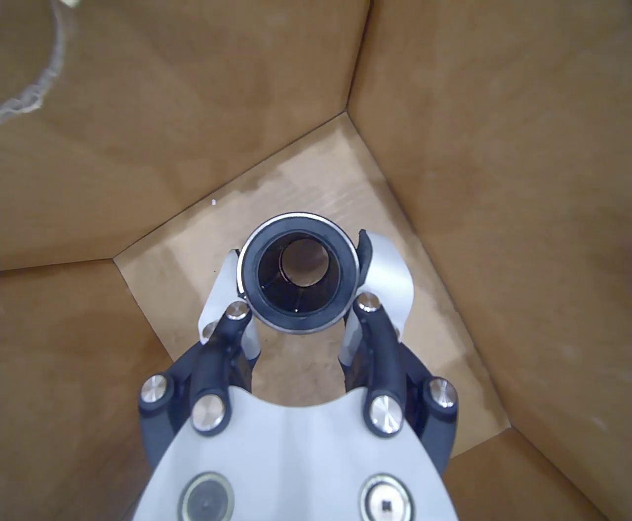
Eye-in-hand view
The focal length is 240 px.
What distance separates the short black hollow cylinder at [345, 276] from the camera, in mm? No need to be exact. 92 millimetres.
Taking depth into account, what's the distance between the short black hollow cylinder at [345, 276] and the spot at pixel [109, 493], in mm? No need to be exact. 160 millimetres.
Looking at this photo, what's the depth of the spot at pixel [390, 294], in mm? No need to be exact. 85 millimetres.
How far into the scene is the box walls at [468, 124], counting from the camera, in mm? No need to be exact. 76 millimetres.
